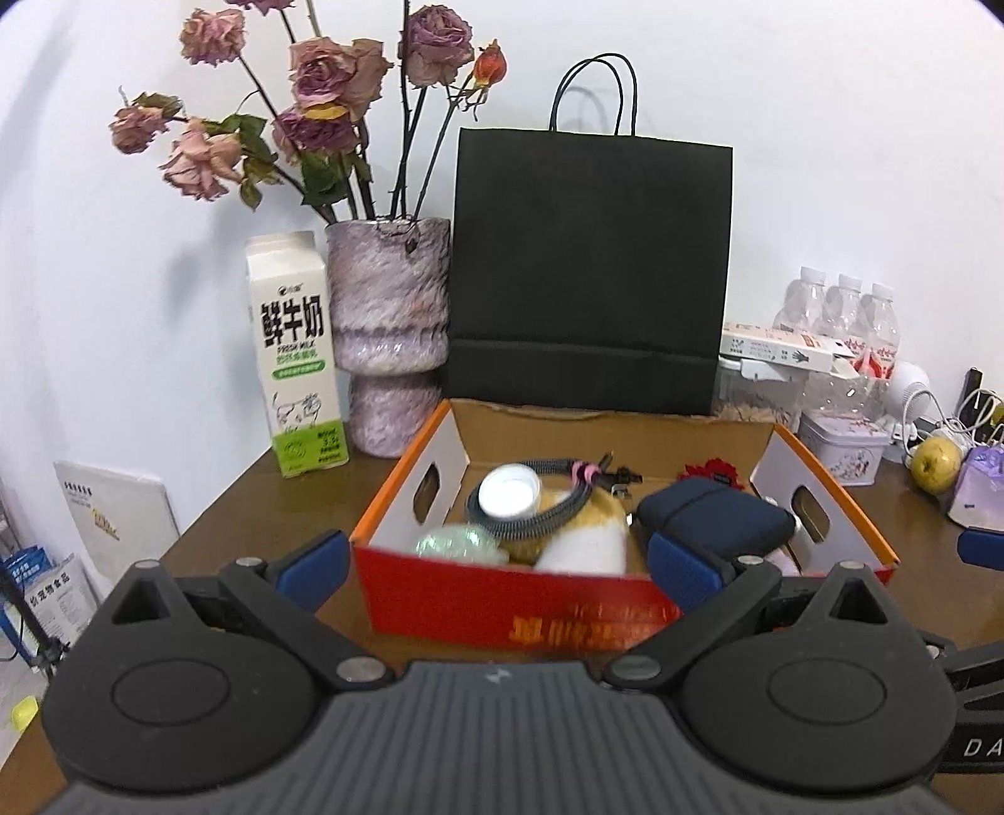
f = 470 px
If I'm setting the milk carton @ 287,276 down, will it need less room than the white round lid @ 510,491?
No
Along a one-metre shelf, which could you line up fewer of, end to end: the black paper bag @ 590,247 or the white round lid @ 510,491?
The black paper bag
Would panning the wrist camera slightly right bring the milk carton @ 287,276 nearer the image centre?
No
